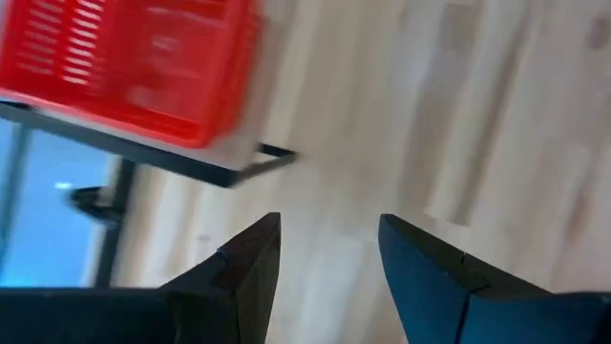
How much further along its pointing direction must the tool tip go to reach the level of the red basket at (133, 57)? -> About 0.16 meters
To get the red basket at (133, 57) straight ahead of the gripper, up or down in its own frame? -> Up
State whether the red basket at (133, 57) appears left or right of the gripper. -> Left
